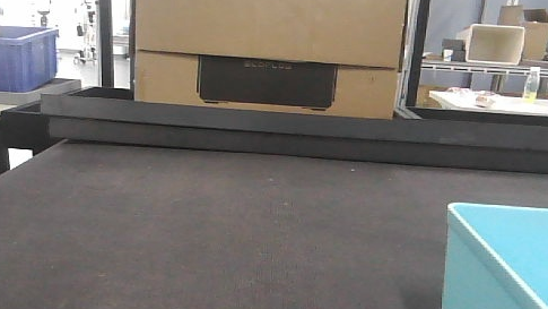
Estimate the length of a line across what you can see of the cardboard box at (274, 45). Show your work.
True size ≈ 46.2 cm
Edge pixels: (136, 36), (400, 54)
Apparent size = sqrt((400 - 136)^2 + (54 - 36)^2) = 265 px
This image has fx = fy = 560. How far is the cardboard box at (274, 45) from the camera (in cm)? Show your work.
Depth = focal length * true size / apparent size = 560 * 46.2 / 265 = 97.6 cm
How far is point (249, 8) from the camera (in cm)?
94.7
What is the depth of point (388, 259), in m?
0.593
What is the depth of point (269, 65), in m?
0.976
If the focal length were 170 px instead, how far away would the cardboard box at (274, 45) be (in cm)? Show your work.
Depth = focal length * true size / apparent size = 170 * 46.2 / 265 = 29.6 cm
